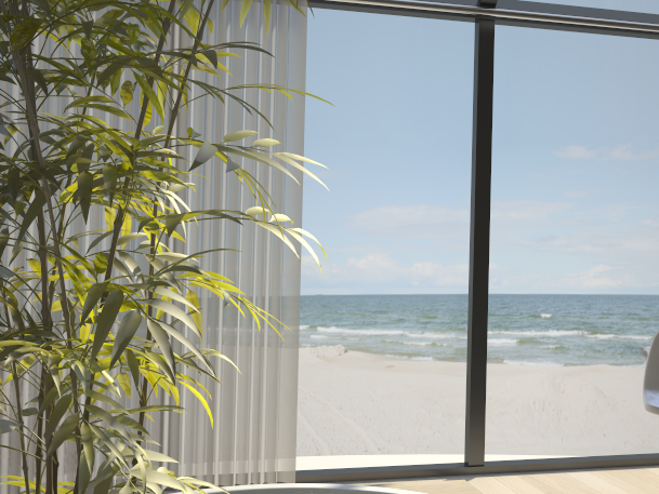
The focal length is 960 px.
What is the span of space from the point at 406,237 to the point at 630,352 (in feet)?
12.9

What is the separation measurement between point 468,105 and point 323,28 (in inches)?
98.7

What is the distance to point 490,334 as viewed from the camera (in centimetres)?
1474

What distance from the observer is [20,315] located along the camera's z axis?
4.65ft

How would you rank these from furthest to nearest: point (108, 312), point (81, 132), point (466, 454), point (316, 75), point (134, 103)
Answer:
1. point (316, 75)
2. point (466, 454)
3. point (134, 103)
4. point (81, 132)
5. point (108, 312)

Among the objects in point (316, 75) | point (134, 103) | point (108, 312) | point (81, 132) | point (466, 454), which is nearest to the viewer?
point (108, 312)

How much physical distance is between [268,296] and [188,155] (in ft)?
2.17

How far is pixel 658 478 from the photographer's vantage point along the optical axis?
4219mm

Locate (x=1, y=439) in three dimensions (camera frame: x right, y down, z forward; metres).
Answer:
(-1.23, 0.73, 3.77)

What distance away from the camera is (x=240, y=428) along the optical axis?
398 centimetres

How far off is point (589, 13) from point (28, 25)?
3.64m

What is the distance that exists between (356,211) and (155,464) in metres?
10.9

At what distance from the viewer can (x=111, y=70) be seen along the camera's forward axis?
130cm

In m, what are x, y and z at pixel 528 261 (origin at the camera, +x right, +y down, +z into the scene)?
(3.09, 0.22, 14.68)

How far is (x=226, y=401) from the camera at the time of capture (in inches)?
156

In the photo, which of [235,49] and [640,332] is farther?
[640,332]

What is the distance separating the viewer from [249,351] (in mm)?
3943

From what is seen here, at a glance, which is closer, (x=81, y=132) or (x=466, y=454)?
(x=81, y=132)

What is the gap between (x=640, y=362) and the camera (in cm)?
1456

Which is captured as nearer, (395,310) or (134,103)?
(134,103)

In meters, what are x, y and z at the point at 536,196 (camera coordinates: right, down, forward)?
(3.21, -0.79, 14.66)

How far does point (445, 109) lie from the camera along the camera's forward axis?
14.7m

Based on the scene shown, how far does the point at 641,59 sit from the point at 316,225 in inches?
223
